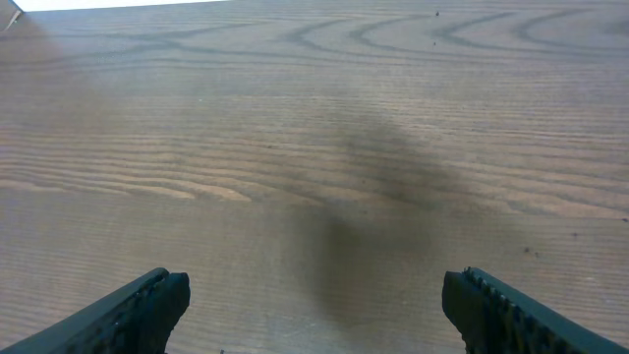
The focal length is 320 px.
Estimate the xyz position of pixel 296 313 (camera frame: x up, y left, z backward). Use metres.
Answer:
(-0.111, 0.017, -0.261)

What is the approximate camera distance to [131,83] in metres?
0.436

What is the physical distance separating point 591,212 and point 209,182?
0.356 meters

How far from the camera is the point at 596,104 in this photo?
0.328 meters

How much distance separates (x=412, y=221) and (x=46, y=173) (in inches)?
16.30

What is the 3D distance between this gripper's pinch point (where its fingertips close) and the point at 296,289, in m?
0.186

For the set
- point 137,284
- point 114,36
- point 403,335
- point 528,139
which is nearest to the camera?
point 137,284

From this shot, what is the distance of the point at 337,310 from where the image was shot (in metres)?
0.258

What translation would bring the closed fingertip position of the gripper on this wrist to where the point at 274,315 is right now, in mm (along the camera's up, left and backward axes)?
(-80, 34, -167)

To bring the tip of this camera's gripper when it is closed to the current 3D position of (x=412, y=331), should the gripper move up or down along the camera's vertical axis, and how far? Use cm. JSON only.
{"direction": "down", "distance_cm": 8.5}

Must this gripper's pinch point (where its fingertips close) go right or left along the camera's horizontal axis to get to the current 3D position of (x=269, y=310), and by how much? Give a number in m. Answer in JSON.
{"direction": "left", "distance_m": 0.038}

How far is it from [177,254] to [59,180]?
0.189 m

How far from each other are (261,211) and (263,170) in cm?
4.7

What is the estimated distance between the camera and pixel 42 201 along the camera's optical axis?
350 millimetres

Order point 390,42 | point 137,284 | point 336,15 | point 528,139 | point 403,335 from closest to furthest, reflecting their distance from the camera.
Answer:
point 137,284 → point 403,335 → point 528,139 → point 390,42 → point 336,15

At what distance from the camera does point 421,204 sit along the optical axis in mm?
296

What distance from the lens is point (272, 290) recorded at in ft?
0.893

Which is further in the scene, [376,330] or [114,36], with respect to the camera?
[114,36]

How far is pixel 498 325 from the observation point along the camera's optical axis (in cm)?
7.6

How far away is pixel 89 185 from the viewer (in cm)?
35.3

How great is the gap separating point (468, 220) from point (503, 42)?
0.821 ft

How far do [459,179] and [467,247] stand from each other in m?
0.067

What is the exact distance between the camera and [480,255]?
0.267 m

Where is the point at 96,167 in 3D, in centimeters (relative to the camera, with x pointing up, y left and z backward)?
(1.1, 25.5, -36.6)

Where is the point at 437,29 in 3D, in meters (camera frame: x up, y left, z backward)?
(0.196, -0.159, -0.418)

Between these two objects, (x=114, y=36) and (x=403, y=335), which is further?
(x=114, y=36)

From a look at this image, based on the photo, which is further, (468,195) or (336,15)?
(336,15)
